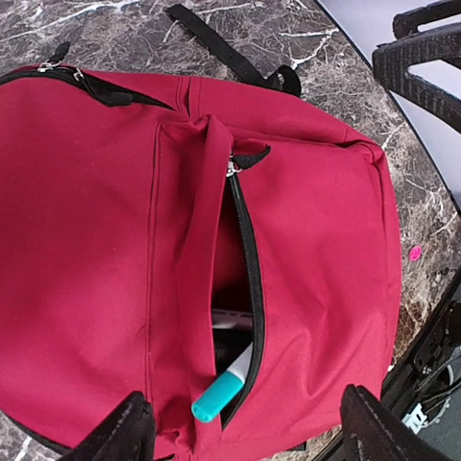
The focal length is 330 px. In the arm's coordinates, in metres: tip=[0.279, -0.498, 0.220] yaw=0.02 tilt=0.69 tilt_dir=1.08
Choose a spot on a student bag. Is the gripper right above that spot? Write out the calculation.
Student bag: at (59, 241)
Where the gripper would land: (189, 356)
Offset right in the picture ≈ -0.078 m
Offset up in the picture ≈ 0.065 m
Picture right, in the arm's axes = (cos(yaw), sin(yaw)) = (cos(0.02), sin(0.02)) = (1.000, 0.020)
Picture up, in the arm's axes = (-sin(yaw), cos(yaw)) = (-0.020, 1.000)
Move = offset right · picture right + offset up · picture up = -0.078 · (1.000, 0.020) + 0.065 · (-0.020, 1.000) = (-0.079, 0.063) m
Target = tip + move = (0.279, -0.498) + (-0.079, 0.063) = (0.200, -0.435) m
Distance to move = √((-0.079)² + 0.063²) = 0.101 m
Lined up (within 0.02 m)? 0.101 ≥ 0.02, so no
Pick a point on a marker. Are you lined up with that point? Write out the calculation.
Marker: at (222, 392)
Where the gripper would land: (189, 356)
Offset right in the picture ≈ 0.014 m
Offset up in the picture ≈ -0.017 m
Picture right, in the arm's axes = (cos(yaw), sin(yaw)) = (cos(0.02), sin(0.02)) = (1.000, 0.020)
Picture up, in the arm's axes = (-sin(yaw), cos(yaw)) = (-0.020, 1.000)
Move = offset right · picture right + offset up · picture up = 0.014 · (1.000, 0.020) + (-0.017) · (-0.020, 1.000) = (0.014, -0.017) m
Target = tip + move = (0.279, -0.498) + (0.014, -0.017) = (0.293, -0.515) m
Distance to move = √(0.014² + (-0.017)²) = 0.022 m
Lined up (within 0.02 m)? 0.022 ≥ 0.02, so no
